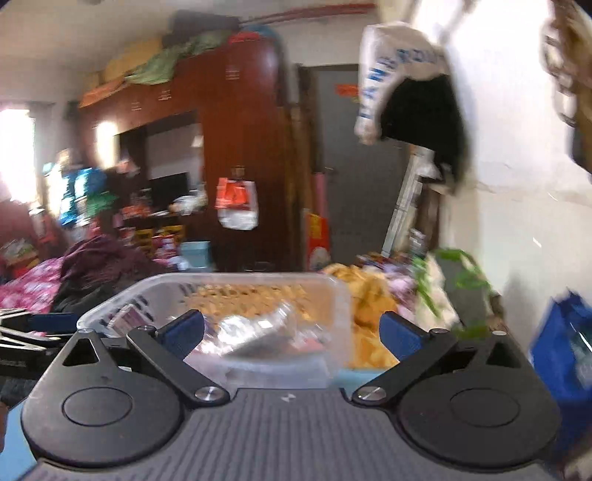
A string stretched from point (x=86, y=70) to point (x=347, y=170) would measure 12.6 feet.
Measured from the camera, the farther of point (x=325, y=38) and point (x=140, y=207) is point (x=140, y=207).
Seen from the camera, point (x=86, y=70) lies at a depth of 8.0 feet.
